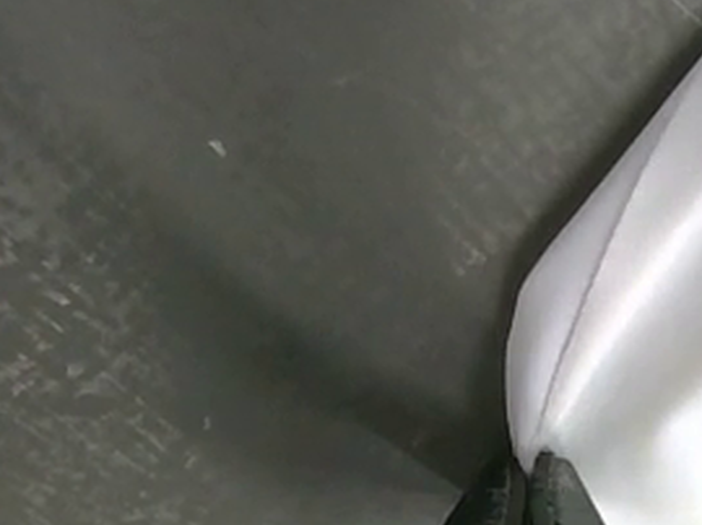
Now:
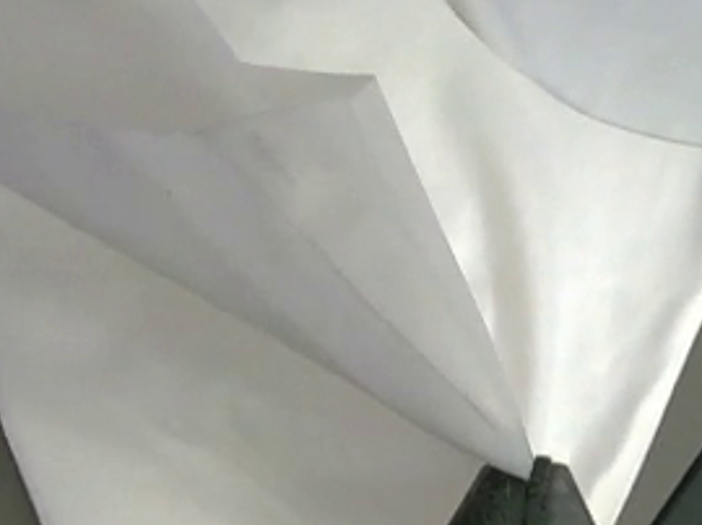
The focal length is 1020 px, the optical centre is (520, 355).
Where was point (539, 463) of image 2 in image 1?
on the gripper
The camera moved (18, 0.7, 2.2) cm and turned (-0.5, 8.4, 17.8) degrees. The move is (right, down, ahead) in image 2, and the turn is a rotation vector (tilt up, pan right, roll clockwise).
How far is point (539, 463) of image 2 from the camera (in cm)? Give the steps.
In image 1: it moves with the camera, so can't triangulate
Depth by eye ≈ 14.3 cm
